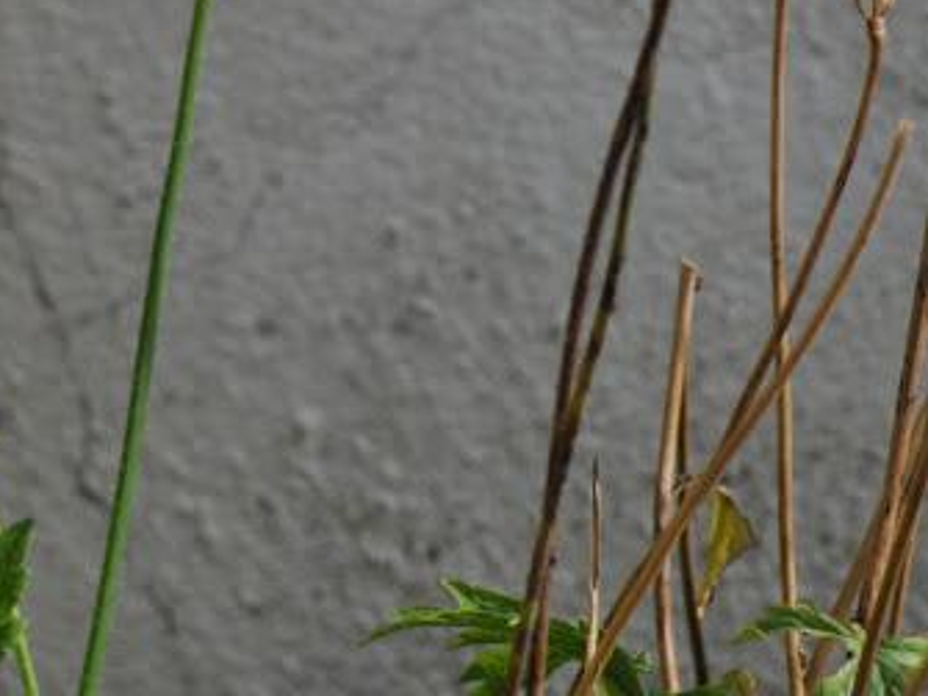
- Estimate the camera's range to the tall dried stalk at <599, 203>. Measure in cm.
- ~44.9 cm
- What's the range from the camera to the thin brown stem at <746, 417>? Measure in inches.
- ~20.8 in
